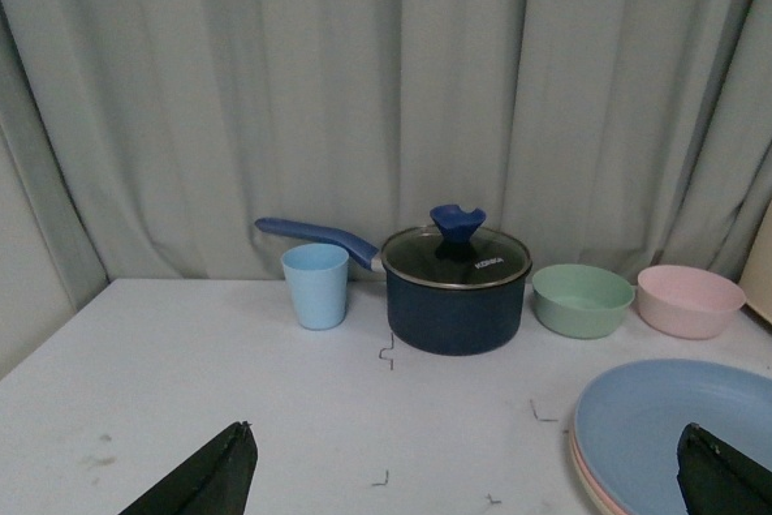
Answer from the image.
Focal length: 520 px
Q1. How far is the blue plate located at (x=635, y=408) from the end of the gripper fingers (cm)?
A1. 43.9 centimeters

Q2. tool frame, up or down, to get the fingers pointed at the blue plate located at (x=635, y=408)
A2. down

